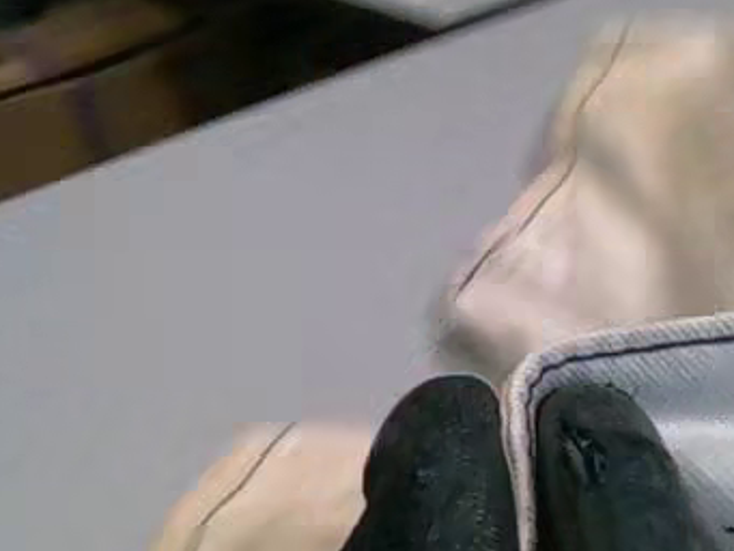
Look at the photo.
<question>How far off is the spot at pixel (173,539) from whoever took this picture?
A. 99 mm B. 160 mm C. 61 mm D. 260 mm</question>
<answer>D.</answer>
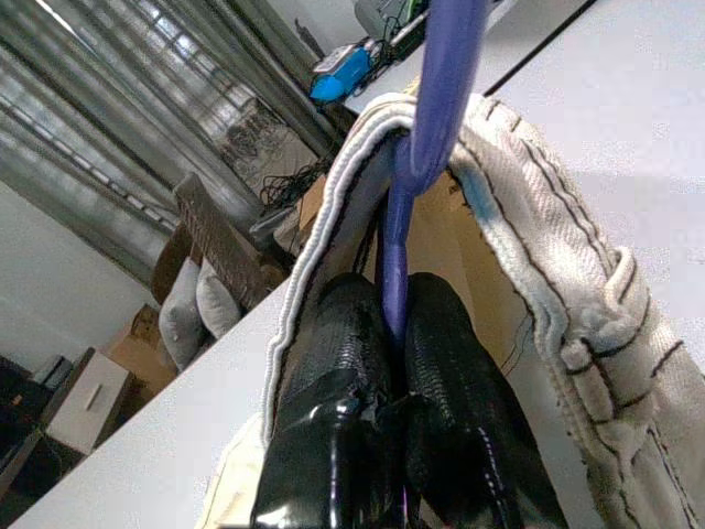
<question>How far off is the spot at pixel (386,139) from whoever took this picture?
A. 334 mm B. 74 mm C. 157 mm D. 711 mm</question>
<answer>B.</answer>
